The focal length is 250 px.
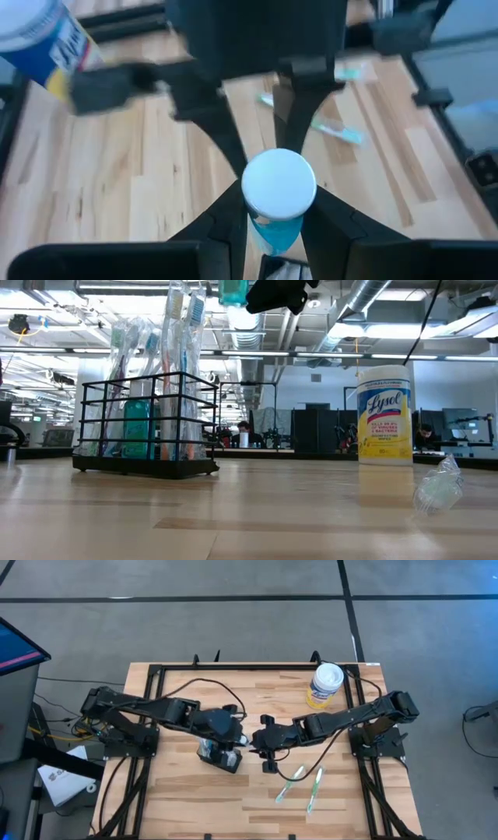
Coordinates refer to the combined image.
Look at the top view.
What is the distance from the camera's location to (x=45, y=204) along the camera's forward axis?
0.395 m

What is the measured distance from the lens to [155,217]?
371mm

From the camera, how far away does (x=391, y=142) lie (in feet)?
1.264

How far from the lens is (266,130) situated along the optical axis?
1.360 feet

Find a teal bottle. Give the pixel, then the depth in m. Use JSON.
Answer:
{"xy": [277, 193], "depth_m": 0.078}

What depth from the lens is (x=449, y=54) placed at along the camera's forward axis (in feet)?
4.516

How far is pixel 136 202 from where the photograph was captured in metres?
0.384

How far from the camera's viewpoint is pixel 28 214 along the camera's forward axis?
0.391 metres

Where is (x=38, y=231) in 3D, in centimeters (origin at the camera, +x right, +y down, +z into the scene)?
(-32.2, 13.5, 37.8)

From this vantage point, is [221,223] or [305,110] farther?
[305,110]

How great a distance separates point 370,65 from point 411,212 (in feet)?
0.845

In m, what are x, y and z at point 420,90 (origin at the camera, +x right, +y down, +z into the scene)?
(0.283, -0.086, 0.416)

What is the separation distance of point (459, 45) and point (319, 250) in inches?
72.62

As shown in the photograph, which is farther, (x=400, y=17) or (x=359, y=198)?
(x=359, y=198)

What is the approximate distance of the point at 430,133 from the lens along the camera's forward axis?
386mm

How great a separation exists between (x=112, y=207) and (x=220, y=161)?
7.07 inches

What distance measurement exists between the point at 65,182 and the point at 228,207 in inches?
17.65

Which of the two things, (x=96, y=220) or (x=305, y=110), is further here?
(x=96, y=220)
